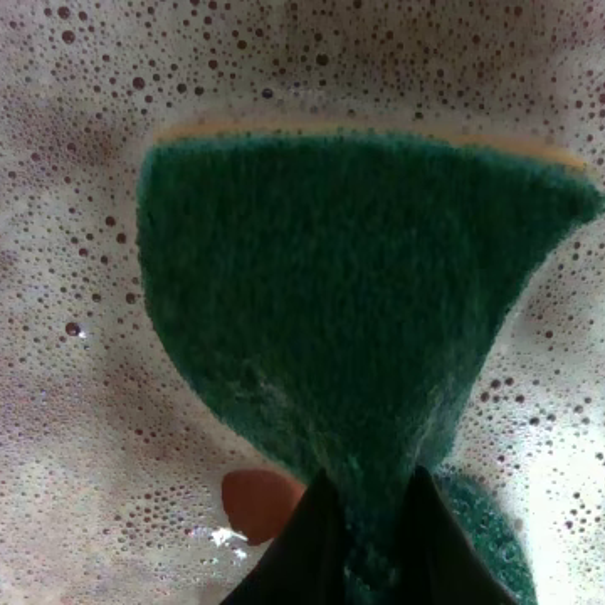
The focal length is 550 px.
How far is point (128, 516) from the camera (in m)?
0.100
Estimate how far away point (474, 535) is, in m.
0.101
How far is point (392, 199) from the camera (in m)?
0.077
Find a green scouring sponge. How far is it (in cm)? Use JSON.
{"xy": [343, 246], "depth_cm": 7.8}
